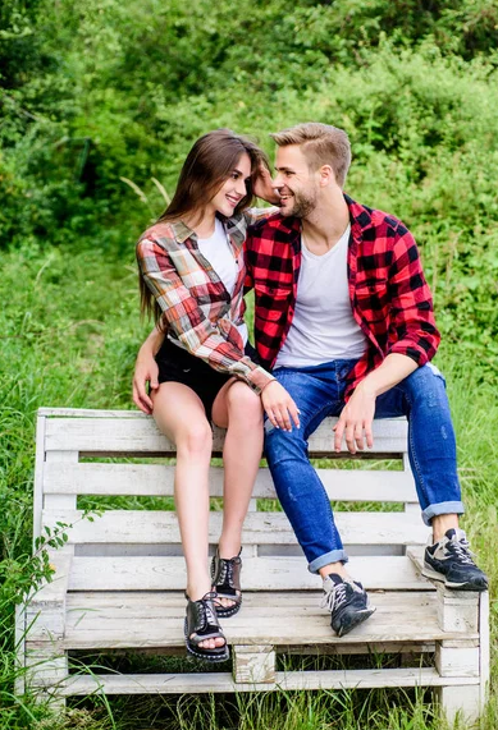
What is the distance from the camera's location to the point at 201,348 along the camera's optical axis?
2.87 m

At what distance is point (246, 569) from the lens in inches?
116

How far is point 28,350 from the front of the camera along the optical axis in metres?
4.75

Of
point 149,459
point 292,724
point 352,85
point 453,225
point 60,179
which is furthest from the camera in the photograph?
point 60,179

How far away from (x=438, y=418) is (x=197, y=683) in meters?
1.04

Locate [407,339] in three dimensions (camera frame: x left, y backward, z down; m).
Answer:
(-0.50, -2.92, -0.08)

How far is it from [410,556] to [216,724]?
812mm

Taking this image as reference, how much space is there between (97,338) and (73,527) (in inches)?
147

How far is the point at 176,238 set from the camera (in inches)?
118

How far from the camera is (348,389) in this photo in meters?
3.06

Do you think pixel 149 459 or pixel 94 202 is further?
pixel 94 202

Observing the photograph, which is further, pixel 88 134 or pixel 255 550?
pixel 88 134

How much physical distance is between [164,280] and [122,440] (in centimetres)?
53

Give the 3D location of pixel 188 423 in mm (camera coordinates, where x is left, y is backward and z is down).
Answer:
(180, -2761, 176)

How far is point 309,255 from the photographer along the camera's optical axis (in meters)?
3.16

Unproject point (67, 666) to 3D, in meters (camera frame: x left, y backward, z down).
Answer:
(0.49, -2.49, 0.81)

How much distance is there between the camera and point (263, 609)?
274cm

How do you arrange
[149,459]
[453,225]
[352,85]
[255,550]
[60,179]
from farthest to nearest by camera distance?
[60,179] → [352,85] → [453,225] → [149,459] → [255,550]

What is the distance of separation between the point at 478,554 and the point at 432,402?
92 cm

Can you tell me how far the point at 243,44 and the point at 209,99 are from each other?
2.35 feet

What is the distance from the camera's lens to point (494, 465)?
4.16 metres

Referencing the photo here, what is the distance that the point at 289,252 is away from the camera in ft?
10.3

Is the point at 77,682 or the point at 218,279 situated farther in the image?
the point at 218,279
